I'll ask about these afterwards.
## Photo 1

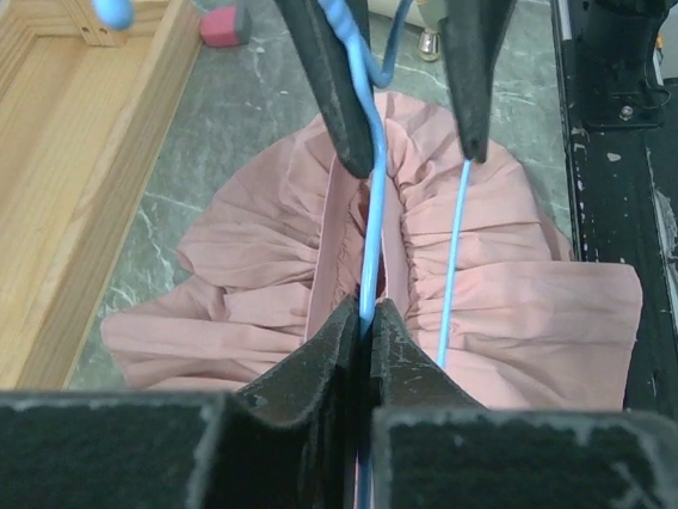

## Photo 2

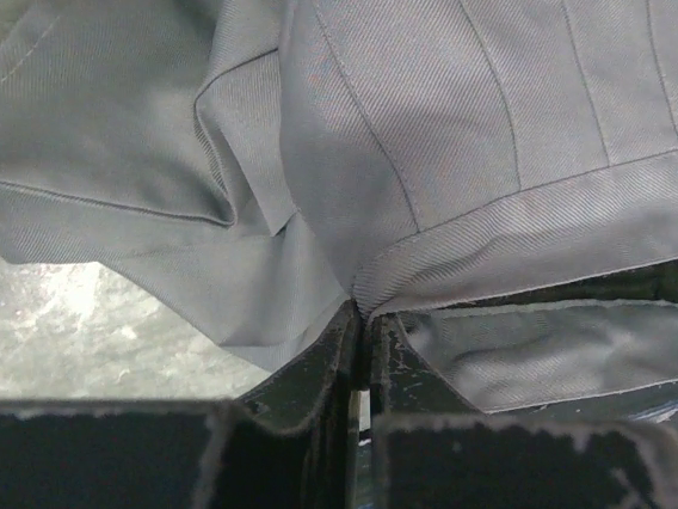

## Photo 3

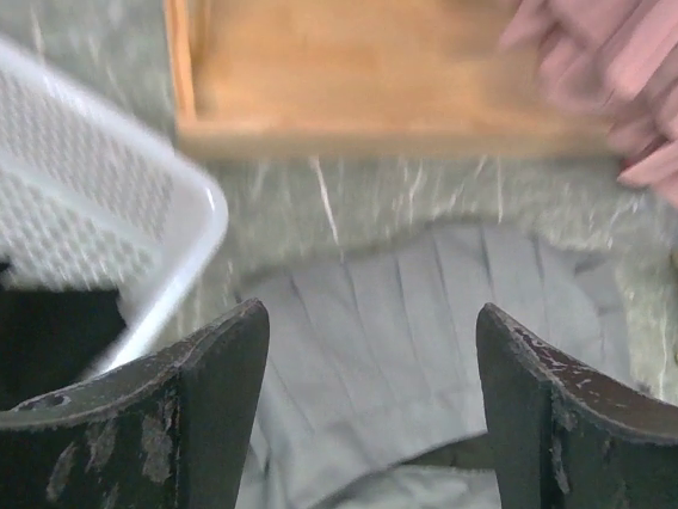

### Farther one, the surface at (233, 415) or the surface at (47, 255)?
the surface at (47, 255)

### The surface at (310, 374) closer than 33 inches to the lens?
yes

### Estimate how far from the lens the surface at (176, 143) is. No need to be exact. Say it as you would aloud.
eighteen inches

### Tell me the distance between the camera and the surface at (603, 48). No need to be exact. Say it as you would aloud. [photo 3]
sixteen inches

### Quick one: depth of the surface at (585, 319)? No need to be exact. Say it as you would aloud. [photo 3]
seventeen inches

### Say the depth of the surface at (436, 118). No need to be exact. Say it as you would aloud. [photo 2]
six inches

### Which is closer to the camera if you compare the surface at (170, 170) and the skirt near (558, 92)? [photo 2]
the skirt near (558, 92)

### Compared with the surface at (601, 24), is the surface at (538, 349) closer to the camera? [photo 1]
yes

